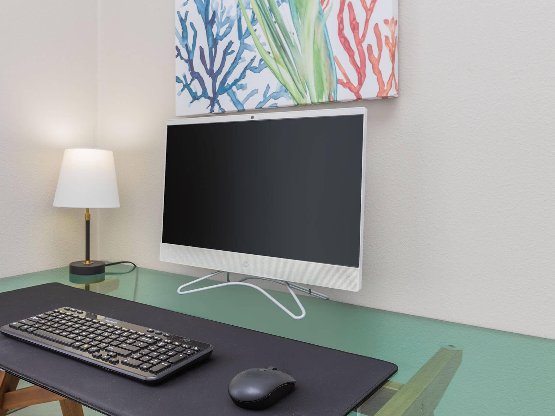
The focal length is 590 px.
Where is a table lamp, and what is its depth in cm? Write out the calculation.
Pixel: (87, 194)
Edges: (86, 274), (87, 148)
Apparent size = √((87 - 86)² + (274 - 148)²) = 126 px
Actual size ≈ 32.0 cm
Depth = focal length · actual size / apparent size = 590 · 32.0 / 126 = 149.8 cm
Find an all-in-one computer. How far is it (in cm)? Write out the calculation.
Pixel: (268, 198)
Edges: (164, 194), (362, 201)
Apparent size = √((362 - 164)² + (201 - 194)²) = 198 px
Actual size ≈ 40.8 cm
Depth = focal length · actual size / apparent size = 590 · 40.8 / 198 = 121.6 cm
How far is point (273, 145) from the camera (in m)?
1.21
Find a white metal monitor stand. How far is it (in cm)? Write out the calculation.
Pixel: (259, 289)
Edges: (180, 286), (328, 299)
Apparent size = √((328 - 180)² + (299 - 286)²) = 149 px
Actual size ≈ 32.2 cm
Depth = focal length · actual size / apparent size = 590 · 32.2 / 149 = 127.5 cm
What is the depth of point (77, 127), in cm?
167.2
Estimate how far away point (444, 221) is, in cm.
115.0
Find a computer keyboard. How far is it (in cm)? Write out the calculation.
Pixel: (110, 342)
Edges: (4, 325), (207, 357)
Apparent size = √((207 - 4)² + (357 - 325)²) = 206 px
Actual size ≈ 33.8 cm
Depth = focal length · actual size / apparent size = 590 · 33.8 / 206 = 96.8 cm
